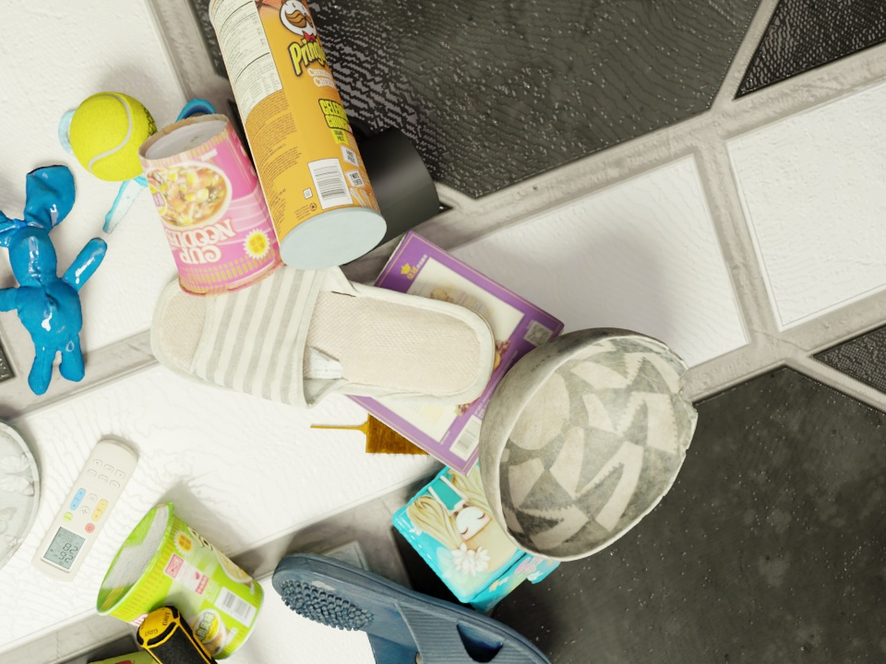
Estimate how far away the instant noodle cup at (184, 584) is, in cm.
68.3
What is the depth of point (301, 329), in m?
0.63
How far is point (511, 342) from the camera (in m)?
0.66
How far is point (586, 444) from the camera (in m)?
0.58
